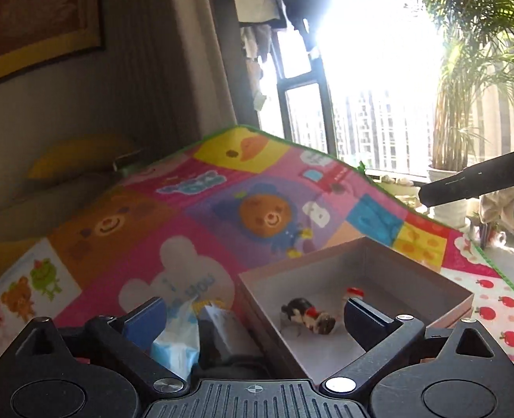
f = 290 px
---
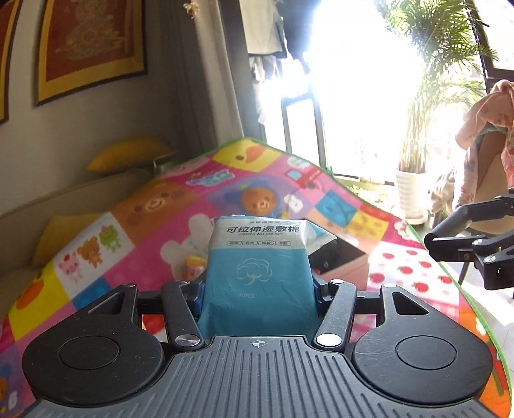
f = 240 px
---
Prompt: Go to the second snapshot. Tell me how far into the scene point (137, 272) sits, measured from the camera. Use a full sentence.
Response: The picture puts point (137, 272) at a depth of 43.6 cm.

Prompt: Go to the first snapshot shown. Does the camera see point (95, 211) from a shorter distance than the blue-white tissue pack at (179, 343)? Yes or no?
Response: no

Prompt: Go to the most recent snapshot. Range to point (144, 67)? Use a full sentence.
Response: The picture puts point (144, 67) at a depth of 105.9 cm.

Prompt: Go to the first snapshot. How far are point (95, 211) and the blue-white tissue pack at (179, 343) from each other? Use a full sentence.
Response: distance from point (95, 211) to the blue-white tissue pack at (179, 343) is roughly 31.0 cm

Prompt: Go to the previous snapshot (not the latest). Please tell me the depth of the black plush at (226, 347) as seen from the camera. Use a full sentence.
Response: The range from the camera to the black plush at (226, 347) is 26.4 cm.

